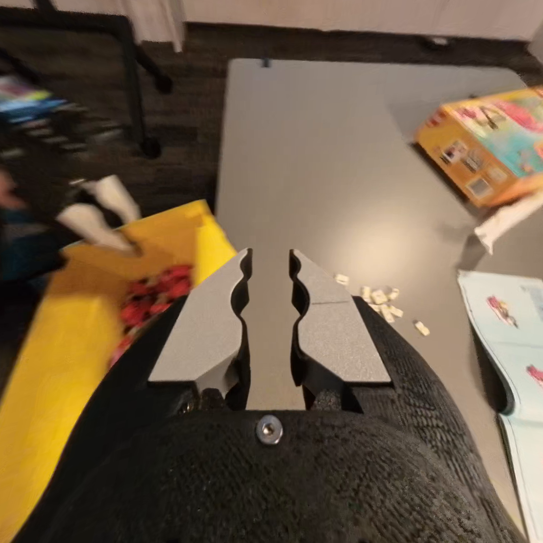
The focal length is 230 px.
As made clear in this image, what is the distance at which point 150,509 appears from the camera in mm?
40

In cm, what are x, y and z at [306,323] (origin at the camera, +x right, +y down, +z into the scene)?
(1.2, 1.9, 8.2)

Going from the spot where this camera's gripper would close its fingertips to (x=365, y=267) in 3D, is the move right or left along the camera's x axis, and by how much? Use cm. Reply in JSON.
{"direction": "right", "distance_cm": 14.0}

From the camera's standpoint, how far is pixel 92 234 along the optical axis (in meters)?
0.238

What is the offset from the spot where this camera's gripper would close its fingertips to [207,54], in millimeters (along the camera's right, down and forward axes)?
(-535, -1798, 1751)

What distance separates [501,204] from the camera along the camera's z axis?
0.404m

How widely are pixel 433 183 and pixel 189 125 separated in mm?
1595

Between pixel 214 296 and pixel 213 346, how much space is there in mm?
26

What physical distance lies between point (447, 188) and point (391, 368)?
48.5cm

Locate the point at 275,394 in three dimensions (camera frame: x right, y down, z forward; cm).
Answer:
(0.5, 14.2, 26.3)

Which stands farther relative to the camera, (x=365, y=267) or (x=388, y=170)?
(x=388, y=170)

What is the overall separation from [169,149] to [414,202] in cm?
147.9

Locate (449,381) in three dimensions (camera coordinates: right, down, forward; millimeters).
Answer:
(217, 134, 278)

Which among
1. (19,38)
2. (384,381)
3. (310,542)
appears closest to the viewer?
(310,542)

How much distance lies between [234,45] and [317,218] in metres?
2.502

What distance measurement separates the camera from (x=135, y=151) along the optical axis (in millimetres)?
1382

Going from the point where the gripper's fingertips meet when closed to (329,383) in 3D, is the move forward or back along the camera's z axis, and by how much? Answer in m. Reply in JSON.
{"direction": "back", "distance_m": 0.088}

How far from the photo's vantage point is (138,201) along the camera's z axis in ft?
3.998

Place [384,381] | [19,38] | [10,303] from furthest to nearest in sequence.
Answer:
[19,38] > [10,303] > [384,381]

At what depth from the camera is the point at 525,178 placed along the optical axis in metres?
0.343

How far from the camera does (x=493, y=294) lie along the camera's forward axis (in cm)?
32.9

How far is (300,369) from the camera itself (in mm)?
75

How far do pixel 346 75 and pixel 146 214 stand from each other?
1.059m

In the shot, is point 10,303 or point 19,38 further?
point 19,38

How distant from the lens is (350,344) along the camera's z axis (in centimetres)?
7.4

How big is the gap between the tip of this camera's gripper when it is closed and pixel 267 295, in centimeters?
16.8
